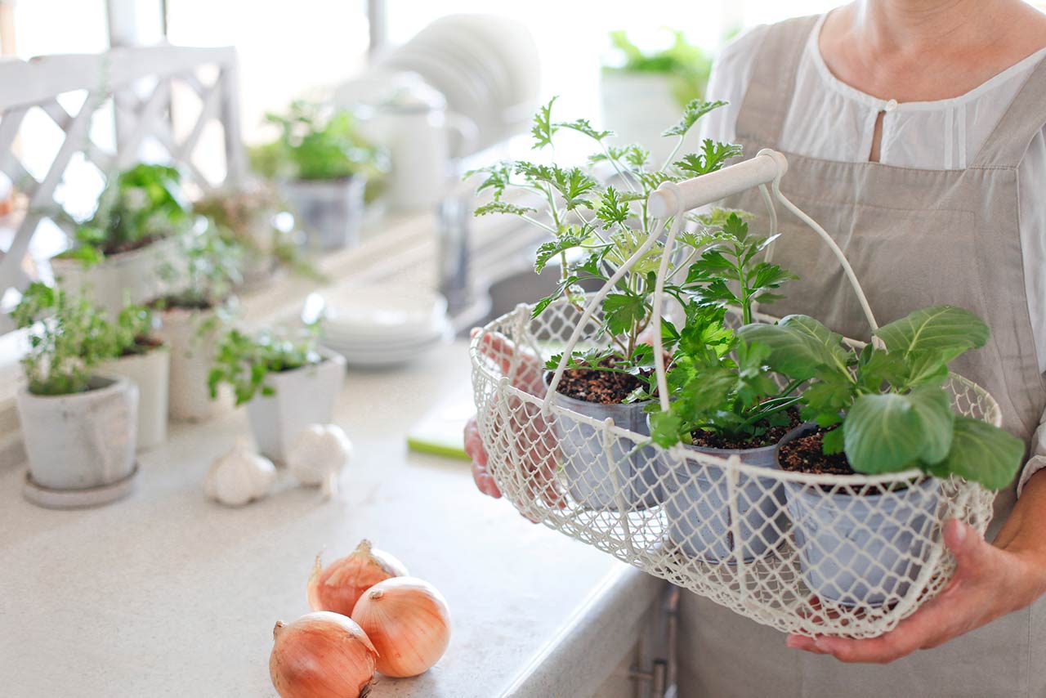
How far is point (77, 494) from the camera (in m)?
1.098
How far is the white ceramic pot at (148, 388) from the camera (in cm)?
121.6
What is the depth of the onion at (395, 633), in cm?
81.1
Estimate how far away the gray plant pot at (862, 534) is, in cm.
62.7
